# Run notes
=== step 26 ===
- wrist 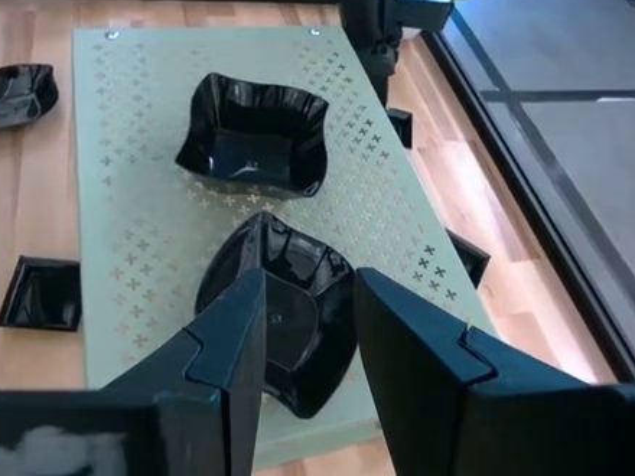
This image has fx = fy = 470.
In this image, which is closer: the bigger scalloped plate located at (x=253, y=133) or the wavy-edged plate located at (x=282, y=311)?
The wavy-edged plate
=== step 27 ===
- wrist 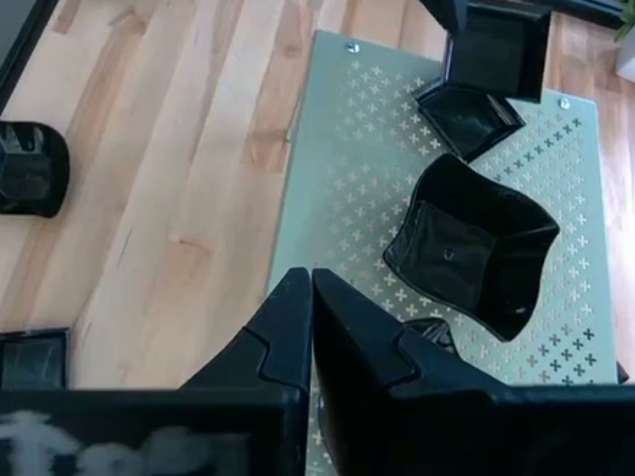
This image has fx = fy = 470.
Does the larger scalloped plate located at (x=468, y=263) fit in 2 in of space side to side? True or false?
False
